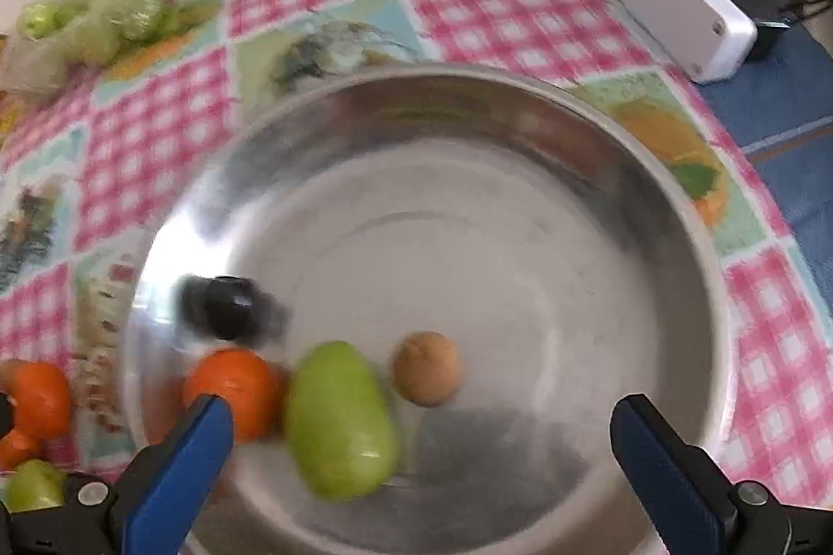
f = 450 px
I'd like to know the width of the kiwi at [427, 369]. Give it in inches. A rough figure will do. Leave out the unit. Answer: 1
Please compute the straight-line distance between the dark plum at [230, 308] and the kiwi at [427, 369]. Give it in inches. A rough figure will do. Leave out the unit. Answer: 3
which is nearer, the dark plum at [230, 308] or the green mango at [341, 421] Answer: green mango
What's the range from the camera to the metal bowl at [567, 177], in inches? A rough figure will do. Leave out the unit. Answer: 7
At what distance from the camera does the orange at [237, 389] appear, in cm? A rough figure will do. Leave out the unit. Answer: 15
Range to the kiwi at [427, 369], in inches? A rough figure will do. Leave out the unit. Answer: 6
